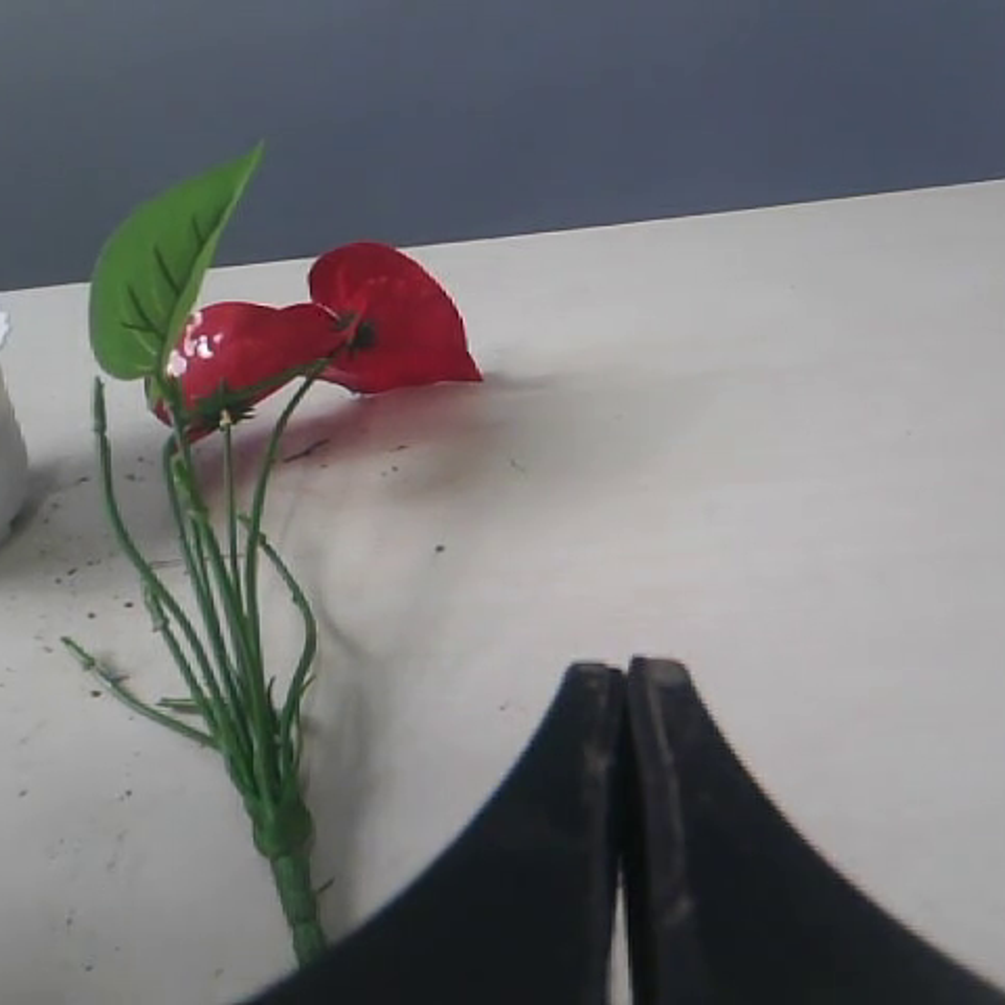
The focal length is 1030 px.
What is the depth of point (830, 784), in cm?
33.1
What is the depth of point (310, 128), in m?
0.905
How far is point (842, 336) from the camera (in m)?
0.568
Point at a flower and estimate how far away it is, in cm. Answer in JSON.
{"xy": [409, 340], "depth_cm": 52.6}
